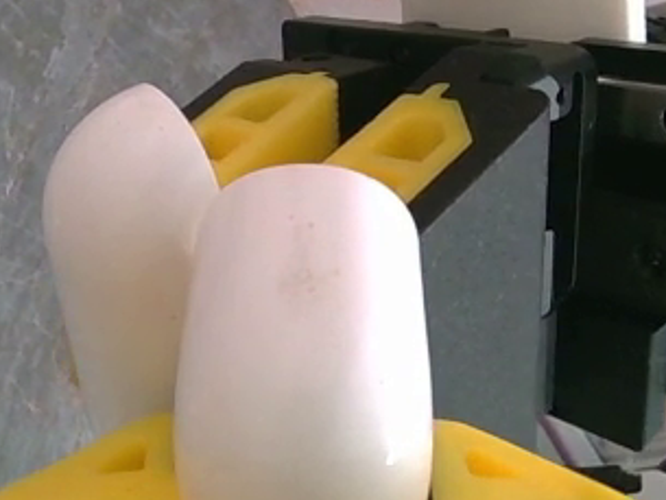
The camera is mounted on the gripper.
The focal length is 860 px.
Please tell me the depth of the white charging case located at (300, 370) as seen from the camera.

Roughly 6.3 centimeters from the viewpoint.

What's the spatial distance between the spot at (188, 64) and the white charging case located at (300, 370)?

Looks like 45.7 centimeters.

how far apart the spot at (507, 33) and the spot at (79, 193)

Straight line: 11.0 centimeters.

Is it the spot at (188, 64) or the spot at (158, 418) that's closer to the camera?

The spot at (158, 418), it seems.

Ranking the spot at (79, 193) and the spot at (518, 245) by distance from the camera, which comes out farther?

The farther one is the spot at (518, 245).

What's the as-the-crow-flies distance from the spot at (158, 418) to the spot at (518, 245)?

6.4 centimeters

